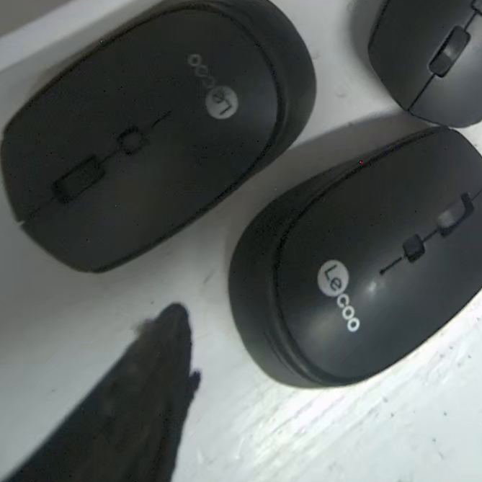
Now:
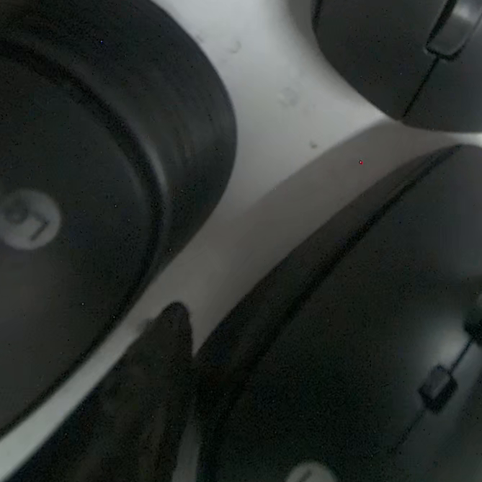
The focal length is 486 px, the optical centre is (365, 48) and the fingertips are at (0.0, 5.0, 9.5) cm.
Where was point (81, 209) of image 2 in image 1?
[246, 104]
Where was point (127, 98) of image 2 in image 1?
[277, 54]
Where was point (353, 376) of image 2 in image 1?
[373, 221]
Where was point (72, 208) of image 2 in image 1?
[243, 102]
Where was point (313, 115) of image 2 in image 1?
[353, 105]
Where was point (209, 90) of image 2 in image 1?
[307, 71]
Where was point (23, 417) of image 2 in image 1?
[168, 235]
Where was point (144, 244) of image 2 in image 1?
[267, 140]
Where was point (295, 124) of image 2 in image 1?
[342, 108]
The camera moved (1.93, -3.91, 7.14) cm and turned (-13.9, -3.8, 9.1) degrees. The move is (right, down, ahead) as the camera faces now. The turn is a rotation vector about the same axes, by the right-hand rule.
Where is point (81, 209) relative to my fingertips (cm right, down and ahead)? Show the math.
Same point in image 1: (246, 104)
Lens distortion: small
Without the rotation = (246, 104) rotated by (13.9, 3.8, -9.1) degrees = (281, 1)
Disparity in y = 1 − 209 = -208 px
Pixels from centre = 1 − 48 = -47 px
Depth = (focal length × move down − pixels from centre × move ahead) ÷ disparity = (486 × (-3.91) − (-47) × 7.14) ÷ (-208) = (-1900.26 − (-335.58)) ÷ (-208) = -1564.68 ÷ (-208) = 7.5 cm
Right of the camera ≈ -4.4 cm
Down from the camera ≈ 2.3 cm
From the fingertips = (right, down, depth) − fingertips = (-4.4, 2.3, 7.5) − (0.0, 5.0, 9.5) = (-4.4, -2.7, -2.0) cm
Between the fingers? no
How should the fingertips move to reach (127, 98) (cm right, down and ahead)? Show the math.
Same point in image 1: (277, 54)
Lens distortion: small
Without the rotation = (277, 54) rotated by (13.9, 3.8, -9.1) degrees = (301, -53)
Disparity in x = 301 − 127 = 174 px
Pixels from centre = 301 − 365 = -64 px
Depth = (focal length × move right − pixels from centre × move ahead) ÷ disparity = (486 × 1.93 − (-64) × 7.14) ÷ 174 = (937.98 − (-456.96)) ÷ 174 = 1394.94 ÷ 174 = 8.0 cm
Right of the camera = (x − centre x) × depth ÷ focal length = (127 − 365) × 8.0 ÷ 486 = -3.9 cm
Down from the camera = (y − centre y) × depth ÷ focal length = (98 − 48) × 8.0 ÷ 486 = 0.8 cm
From the fingertips = (right, down, depth) − fingertips = (-3.9, 0.8, 8.0) − (0.0, 5.0, 9.5) = (-3.9, -4.2, -1.5) cm
Between the fingers? no
